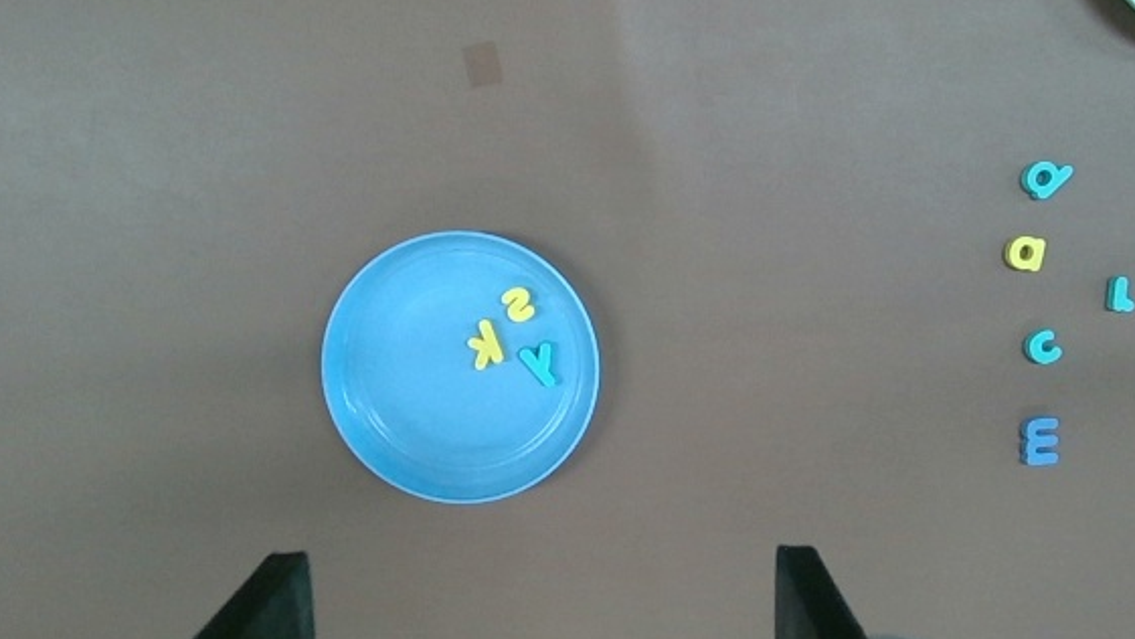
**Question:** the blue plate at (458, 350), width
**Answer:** About 19.6 cm, judging by the image.

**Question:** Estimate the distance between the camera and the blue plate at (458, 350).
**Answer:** 57.5 cm or so.

